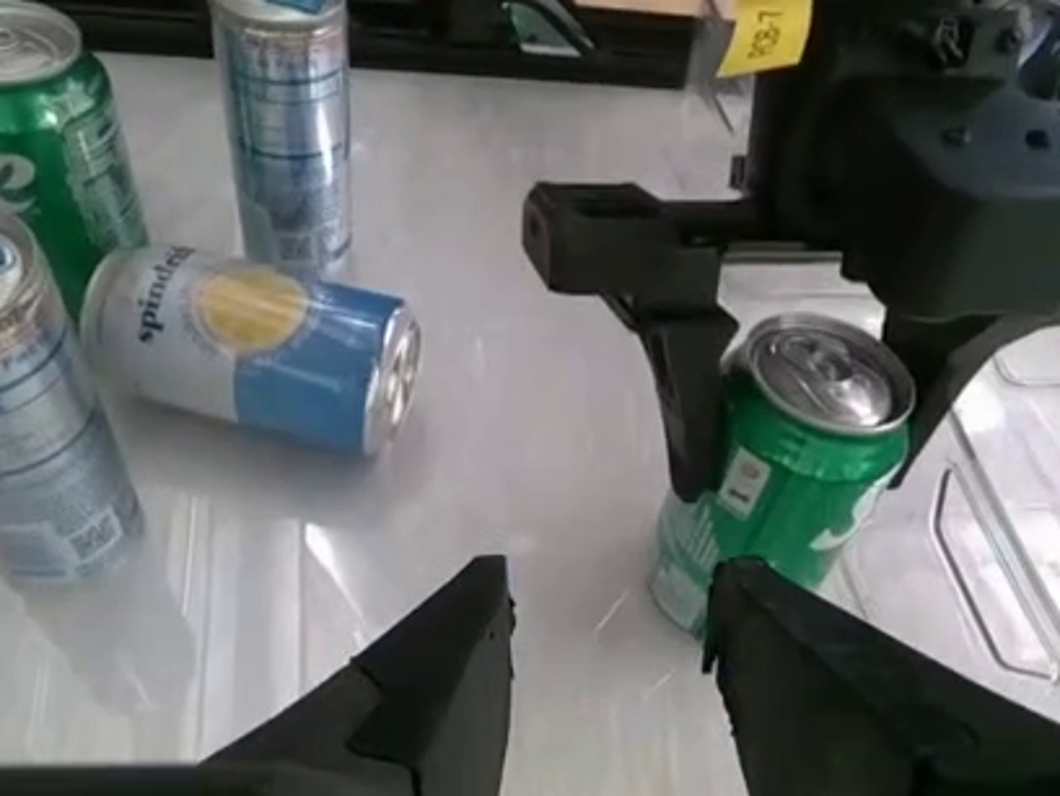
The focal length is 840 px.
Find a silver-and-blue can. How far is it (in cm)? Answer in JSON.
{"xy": [260, 348], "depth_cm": 31.7}
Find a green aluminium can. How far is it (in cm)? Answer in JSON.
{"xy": [6, 84], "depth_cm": 29.0}
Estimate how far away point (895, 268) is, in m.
0.20
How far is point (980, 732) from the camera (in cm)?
6.1
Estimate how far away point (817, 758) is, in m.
0.07
